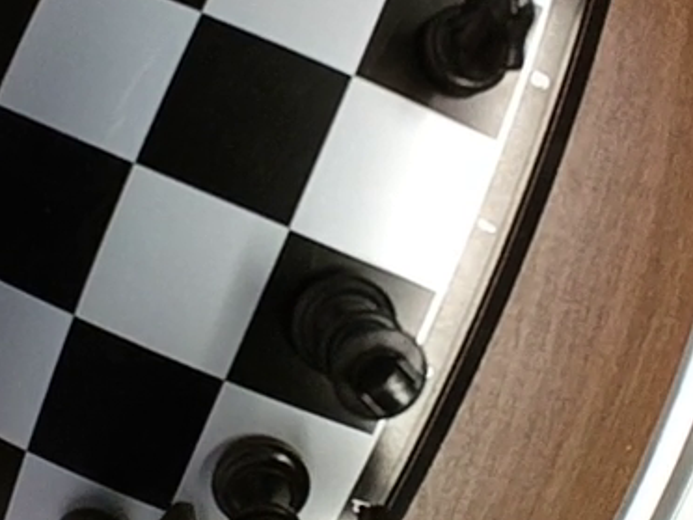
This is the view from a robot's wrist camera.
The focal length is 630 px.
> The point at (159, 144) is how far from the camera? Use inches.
4.3 in from the camera.
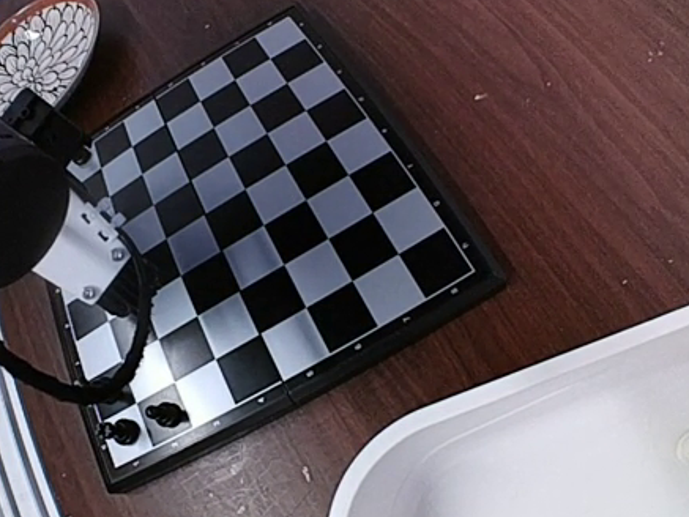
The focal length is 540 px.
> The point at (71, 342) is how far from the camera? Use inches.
13.5 in from the camera.
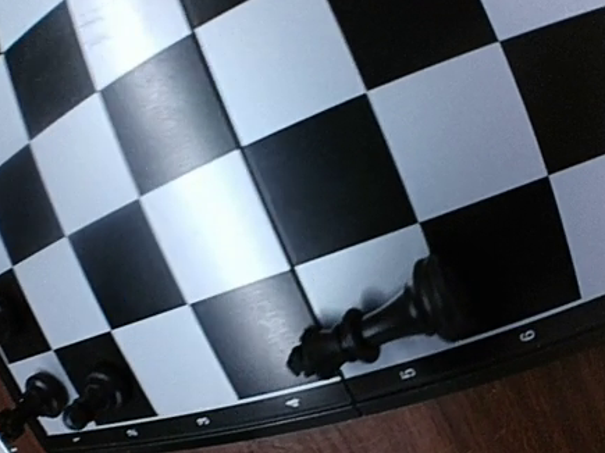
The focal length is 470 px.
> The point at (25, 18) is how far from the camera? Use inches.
4.6 in from the camera.
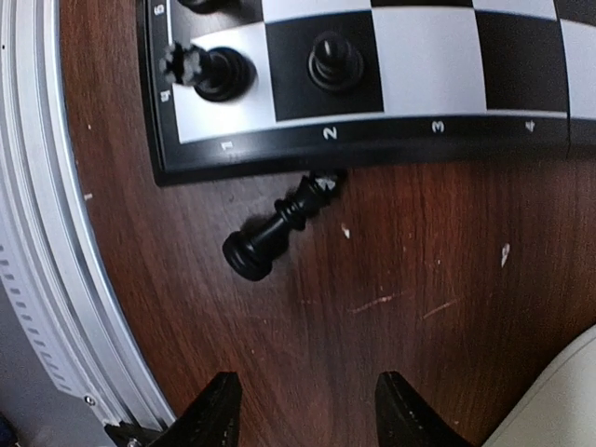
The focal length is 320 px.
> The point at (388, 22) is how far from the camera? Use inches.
3.0 in from the camera.
